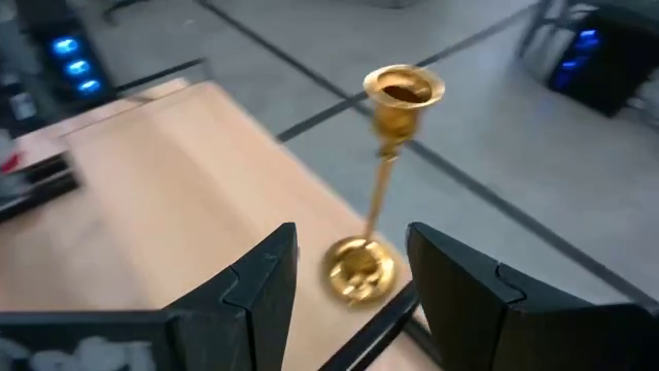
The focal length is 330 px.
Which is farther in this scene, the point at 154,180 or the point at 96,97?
the point at 96,97

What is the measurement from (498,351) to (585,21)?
8.557ft

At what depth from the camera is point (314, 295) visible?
287mm

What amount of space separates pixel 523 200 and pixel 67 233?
1.802 metres

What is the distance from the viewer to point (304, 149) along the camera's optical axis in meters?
1.847

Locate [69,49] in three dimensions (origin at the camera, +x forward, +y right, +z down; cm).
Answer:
(170.1, -132.3, -68.5)

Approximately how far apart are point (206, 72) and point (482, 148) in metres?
1.843

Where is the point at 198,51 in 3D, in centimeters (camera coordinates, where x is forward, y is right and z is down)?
(246.1, -95.4, -97.8)

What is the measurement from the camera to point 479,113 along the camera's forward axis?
210.3cm

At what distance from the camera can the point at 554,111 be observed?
2.141 meters

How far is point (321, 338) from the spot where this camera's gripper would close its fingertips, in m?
0.187

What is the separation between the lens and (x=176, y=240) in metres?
0.314

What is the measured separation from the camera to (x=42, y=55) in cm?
165.3

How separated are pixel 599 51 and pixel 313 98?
5.694 feet

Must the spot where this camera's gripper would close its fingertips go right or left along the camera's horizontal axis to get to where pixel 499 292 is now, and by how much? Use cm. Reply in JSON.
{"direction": "right", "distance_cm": 2.2}

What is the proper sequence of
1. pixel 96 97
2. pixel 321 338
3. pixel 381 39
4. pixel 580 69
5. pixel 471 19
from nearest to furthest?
pixel 321 338
pixel 96 97
pixel 580 69
pixel 381 39
pixel 471 19

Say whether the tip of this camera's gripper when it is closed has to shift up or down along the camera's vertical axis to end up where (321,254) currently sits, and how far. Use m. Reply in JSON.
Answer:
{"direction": "down", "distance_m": 0.047}

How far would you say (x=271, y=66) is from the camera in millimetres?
2373

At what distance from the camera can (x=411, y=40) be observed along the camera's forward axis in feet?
8.823

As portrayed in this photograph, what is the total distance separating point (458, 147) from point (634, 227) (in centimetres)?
89.0

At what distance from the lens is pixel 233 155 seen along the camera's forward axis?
0.389m

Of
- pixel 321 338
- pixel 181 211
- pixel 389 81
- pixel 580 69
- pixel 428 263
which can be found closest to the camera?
pixel 428 263

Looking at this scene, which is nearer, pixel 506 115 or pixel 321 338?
pixel 321 338

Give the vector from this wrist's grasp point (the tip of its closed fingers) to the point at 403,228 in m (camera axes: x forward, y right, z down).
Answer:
(1.431, 0.336, 0.186)

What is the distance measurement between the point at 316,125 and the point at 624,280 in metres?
1.625

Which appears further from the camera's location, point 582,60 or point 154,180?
point 582,60

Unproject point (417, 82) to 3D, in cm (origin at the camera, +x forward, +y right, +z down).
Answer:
(16.5, 4.4, -5.0)
